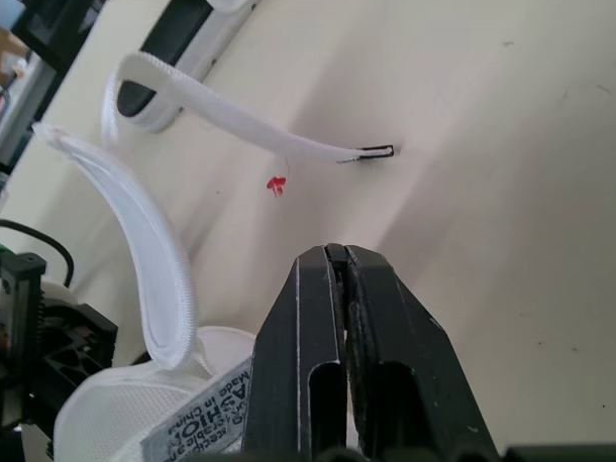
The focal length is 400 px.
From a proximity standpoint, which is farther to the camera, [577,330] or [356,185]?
[356,185]

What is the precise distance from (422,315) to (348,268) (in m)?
0.022

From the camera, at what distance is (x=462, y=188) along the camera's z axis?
0.451 feet

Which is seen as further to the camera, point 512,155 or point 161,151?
point 161,151

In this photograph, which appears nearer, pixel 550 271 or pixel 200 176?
pixel 550 271

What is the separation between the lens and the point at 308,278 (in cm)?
8.0

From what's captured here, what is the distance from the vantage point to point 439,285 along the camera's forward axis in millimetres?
130

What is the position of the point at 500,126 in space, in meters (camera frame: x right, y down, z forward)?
(0.066, -0.036, 0.136)

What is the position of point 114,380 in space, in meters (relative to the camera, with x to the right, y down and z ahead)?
(-0.065, 0.050, 0.131)

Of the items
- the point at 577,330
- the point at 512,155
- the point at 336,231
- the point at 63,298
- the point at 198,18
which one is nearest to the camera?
the point at 577,330

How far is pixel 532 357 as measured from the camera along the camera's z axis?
0.353 feet

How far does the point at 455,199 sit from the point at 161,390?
0.114 metres

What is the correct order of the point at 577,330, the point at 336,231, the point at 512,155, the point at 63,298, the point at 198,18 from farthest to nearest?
the point at 198,18, the point at 63,298, the point at 336,231, the point at 512,155, the point at 577,330

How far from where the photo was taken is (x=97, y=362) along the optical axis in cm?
19.3

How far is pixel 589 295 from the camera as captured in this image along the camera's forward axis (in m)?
0.105

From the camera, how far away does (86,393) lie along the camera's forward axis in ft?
0.445

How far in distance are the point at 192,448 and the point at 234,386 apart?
0.68 inches

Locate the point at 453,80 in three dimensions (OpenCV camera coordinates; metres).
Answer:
(0.057, -0.059, 0.155)

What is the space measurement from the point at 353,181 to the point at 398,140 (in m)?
0.024

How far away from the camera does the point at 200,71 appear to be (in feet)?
0.947

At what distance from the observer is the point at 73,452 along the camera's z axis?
0.418ft

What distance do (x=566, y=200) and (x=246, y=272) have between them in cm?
13.3

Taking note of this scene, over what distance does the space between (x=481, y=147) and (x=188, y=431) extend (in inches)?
4.96
